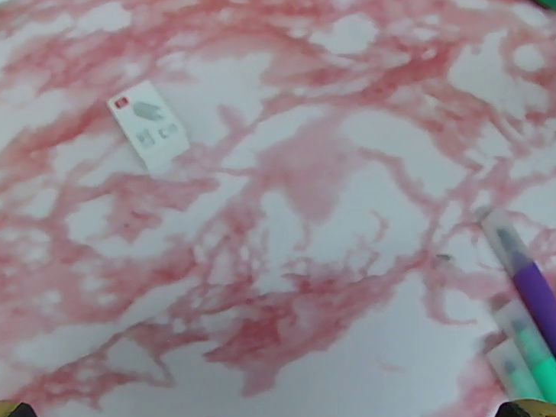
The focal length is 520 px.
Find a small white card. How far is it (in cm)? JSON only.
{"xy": [149, 124], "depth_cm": 29.8}
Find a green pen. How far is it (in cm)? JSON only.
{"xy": [512, 317], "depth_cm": 22.8}
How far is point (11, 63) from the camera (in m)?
0.364
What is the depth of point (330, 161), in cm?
29.4
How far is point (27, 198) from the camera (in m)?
0.294
